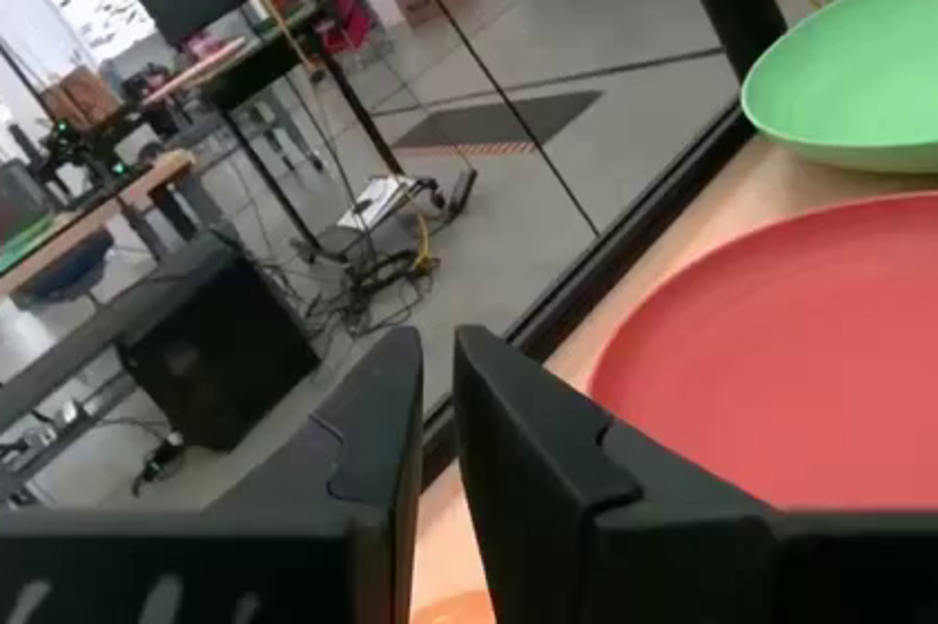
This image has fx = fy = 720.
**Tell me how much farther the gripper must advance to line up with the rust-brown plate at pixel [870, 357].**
12.9 centimeters forward.

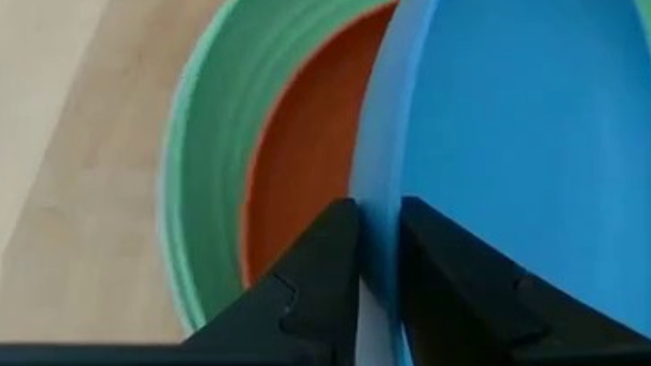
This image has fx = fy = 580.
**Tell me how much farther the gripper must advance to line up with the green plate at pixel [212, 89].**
9.9 centimeters forward.

